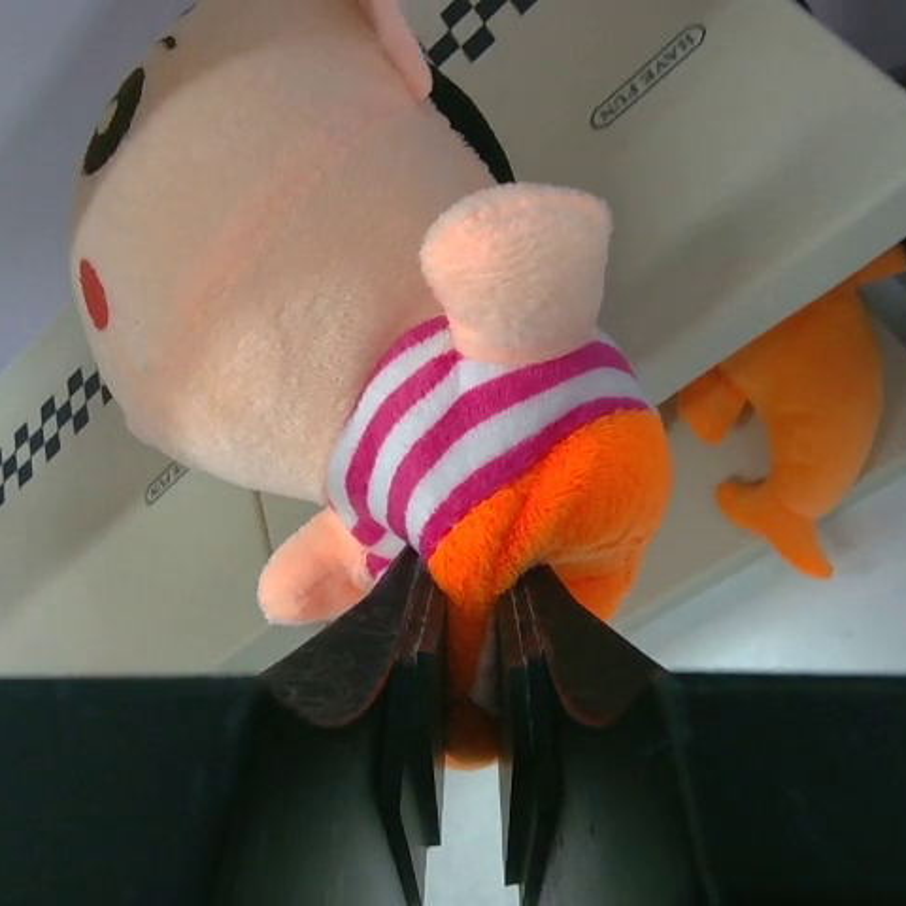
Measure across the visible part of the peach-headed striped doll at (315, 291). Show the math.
Real size ~ 13.3 cm
Endpoints: (117, 95), (622, 596)
Apparent size = sqrt((622 - 117)**2 + (596 - 95)**2) = 711 px
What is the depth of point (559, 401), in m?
0.116
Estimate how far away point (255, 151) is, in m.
0.126
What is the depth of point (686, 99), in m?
0.215
